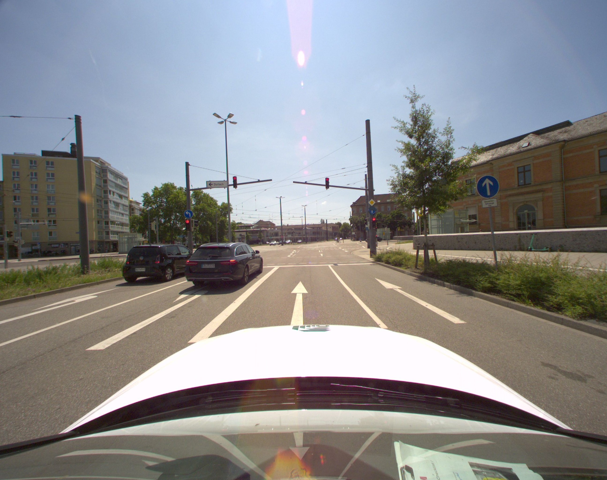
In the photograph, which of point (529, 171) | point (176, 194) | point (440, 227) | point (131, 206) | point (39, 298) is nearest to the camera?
point (39, 298)

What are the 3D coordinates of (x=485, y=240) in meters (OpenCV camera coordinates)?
(13.43, 0.13, 17.17)

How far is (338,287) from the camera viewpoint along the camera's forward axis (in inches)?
287

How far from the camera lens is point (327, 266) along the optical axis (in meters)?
13.3

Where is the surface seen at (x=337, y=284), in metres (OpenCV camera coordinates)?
(1.03, 1.56, 7.88)

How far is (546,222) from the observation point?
26.3m

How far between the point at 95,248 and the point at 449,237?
74.4 meters

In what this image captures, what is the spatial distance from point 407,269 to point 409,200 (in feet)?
10.3

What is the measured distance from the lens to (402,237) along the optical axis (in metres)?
76.5

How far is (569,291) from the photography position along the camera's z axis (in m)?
4.14

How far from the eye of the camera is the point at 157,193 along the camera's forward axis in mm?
65909

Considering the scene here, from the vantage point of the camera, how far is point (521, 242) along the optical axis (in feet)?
49.7

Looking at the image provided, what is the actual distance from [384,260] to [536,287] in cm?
868

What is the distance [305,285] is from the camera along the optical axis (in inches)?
304

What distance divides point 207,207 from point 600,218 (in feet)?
265

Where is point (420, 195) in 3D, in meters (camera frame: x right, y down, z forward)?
(4.45, -1.68, 8.94)

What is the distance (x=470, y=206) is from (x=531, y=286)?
35.4m

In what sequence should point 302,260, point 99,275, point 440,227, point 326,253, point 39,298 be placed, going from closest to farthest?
point 39,298, point 99,275, point 302,260, point 326,253, point 440,227

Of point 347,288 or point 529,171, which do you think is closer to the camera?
point 347,288

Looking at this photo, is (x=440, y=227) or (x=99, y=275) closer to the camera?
(x=99, y=275)

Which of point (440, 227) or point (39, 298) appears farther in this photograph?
point (440, 227)

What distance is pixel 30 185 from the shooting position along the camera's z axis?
5189cm

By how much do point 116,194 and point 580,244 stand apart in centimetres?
8812
